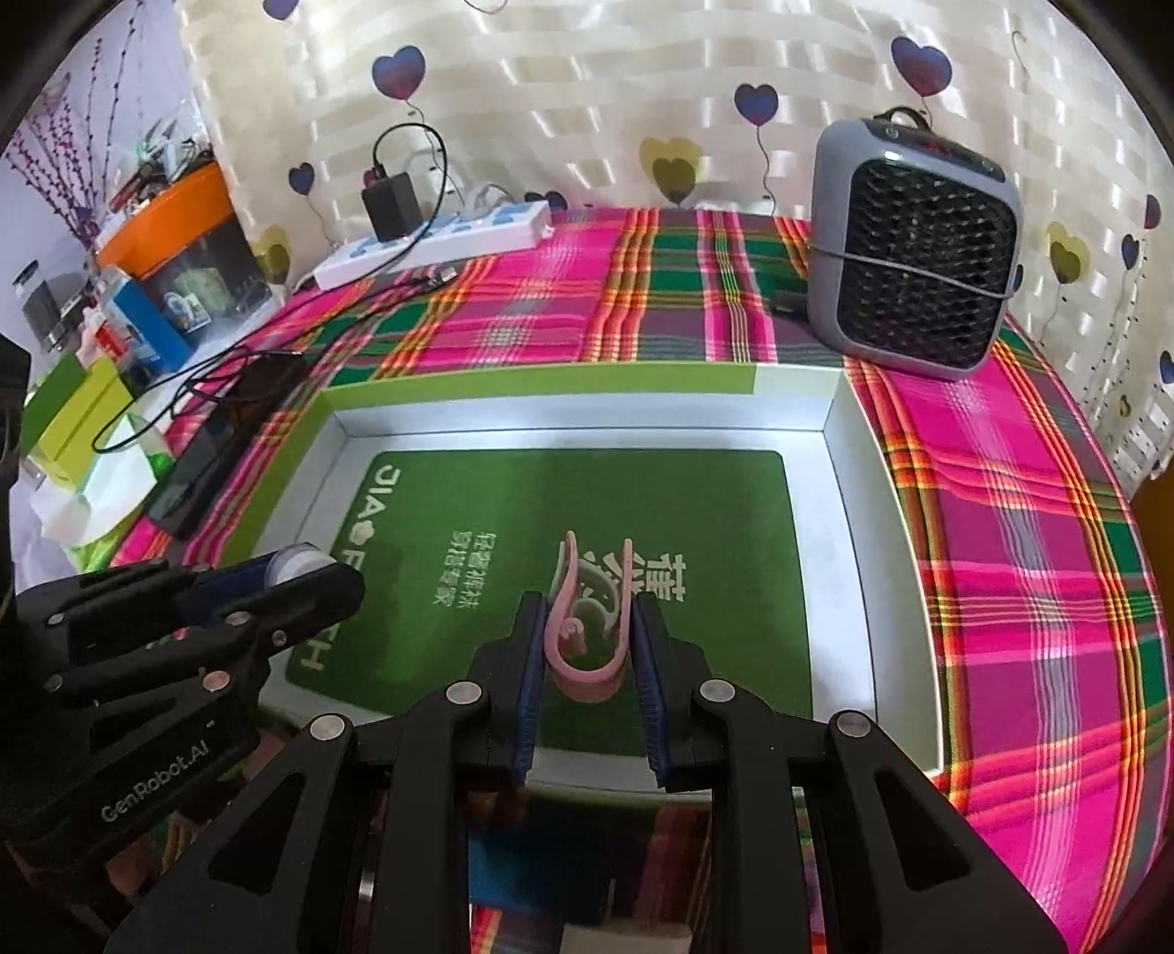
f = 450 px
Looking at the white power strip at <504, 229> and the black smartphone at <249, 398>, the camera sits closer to the black smartphone.
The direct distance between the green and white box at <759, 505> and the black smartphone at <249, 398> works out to 0.333 m.
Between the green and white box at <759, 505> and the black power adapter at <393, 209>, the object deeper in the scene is the black power adapter.
